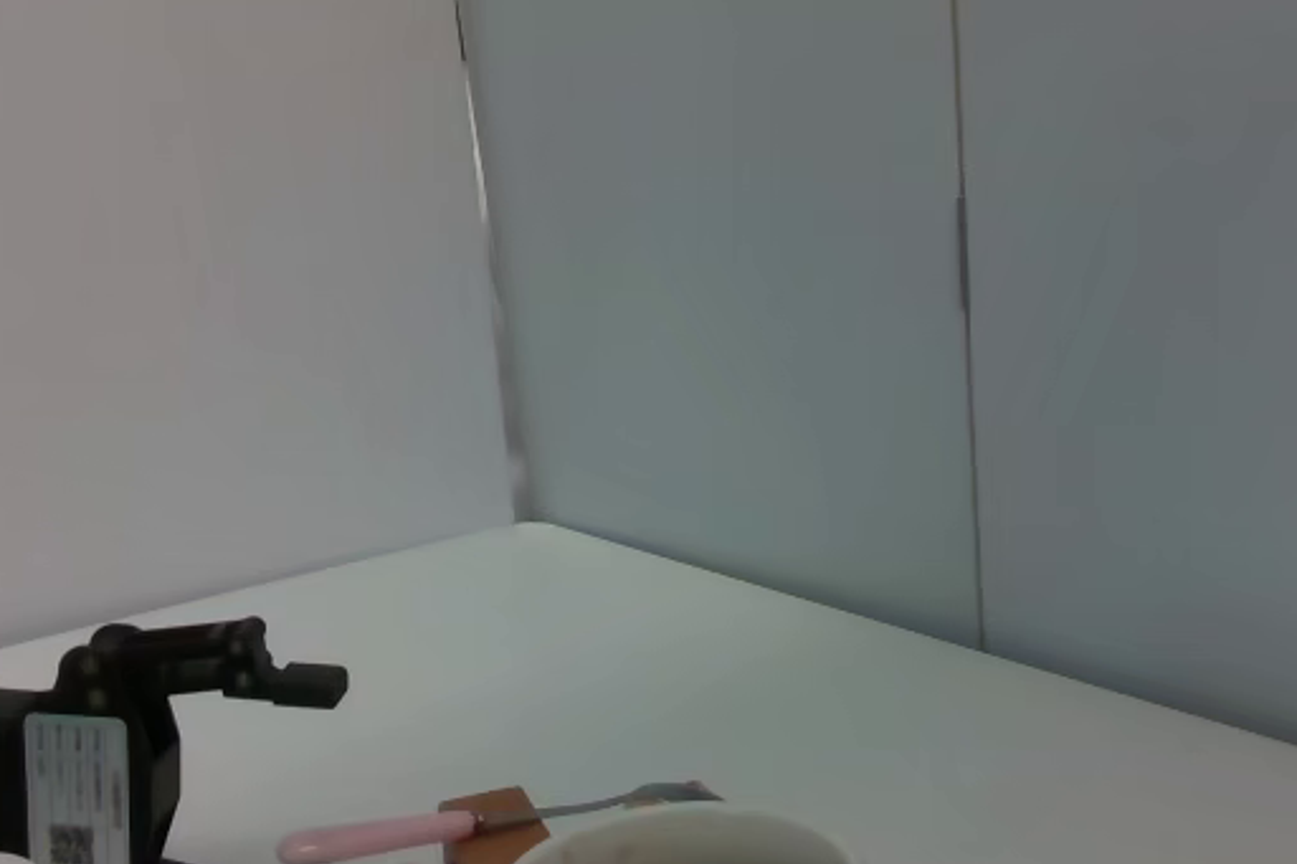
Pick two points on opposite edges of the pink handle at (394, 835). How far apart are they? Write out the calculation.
Real size ≈ 6.1 cm
Edges: (277, 852), (475, 825)
Apparent size = √((475 - 277)² + (852 - 825)²) = 200 px
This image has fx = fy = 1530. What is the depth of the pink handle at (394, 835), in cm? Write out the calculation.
Distance = focal length · real size / apparent size = 1530 · 6.1 / 200 = 46.7 cm
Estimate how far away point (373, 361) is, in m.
0.953
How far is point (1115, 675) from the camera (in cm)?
64.9
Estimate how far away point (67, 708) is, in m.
0.448
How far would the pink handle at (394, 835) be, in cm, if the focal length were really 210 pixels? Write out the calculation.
Distance = focal length · real size / apparent size = 210 · 6.1 / 200 = 6.4 cm
